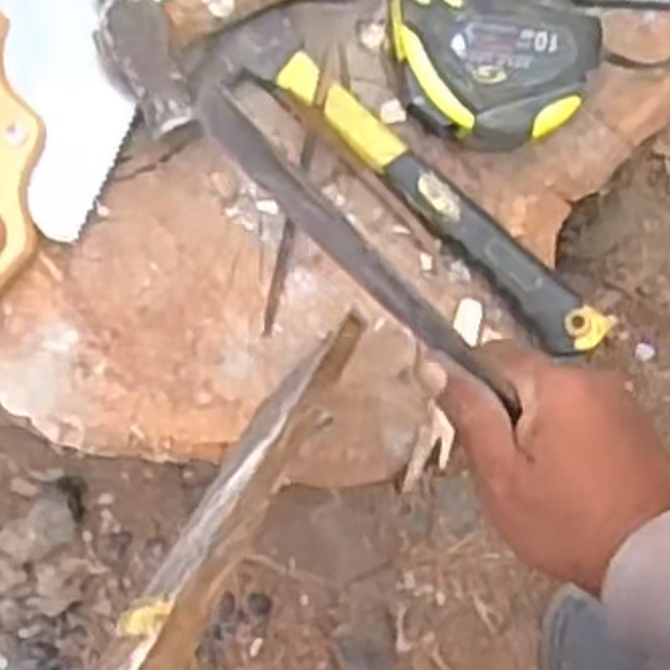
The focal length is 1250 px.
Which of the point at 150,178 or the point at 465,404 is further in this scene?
the point at 150,178

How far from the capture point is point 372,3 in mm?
688

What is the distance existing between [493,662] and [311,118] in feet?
2.339

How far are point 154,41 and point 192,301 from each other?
0.437 feet

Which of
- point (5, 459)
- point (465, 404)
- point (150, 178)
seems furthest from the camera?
point (5, 459)

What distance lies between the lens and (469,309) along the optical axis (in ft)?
2.224

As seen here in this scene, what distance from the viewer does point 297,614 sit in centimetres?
122.0

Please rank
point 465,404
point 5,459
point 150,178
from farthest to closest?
point 5,459, point 150,178, point 465,404

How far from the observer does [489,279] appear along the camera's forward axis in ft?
2.196

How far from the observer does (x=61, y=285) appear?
0.673 m

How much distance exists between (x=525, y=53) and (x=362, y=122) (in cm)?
9.2

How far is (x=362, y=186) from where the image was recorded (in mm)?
678

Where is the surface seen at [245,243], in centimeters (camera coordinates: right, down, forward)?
(-4.8, -4.9, 67.8)

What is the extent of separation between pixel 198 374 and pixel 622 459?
0.805 ft

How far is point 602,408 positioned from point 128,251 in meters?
0.277

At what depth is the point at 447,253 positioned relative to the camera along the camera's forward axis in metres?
0.677

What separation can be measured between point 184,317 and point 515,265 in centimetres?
17.9

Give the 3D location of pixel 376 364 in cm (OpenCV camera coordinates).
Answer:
(2.2, 1.6, 66.6)

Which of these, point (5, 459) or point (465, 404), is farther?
point (5, 459)

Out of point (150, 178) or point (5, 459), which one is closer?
point (150, 178)

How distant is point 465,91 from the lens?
64.5 cm

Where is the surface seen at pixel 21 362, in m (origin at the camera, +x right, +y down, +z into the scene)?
(-0.165, 0.015, 0.668)

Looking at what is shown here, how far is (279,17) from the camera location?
2.187ft
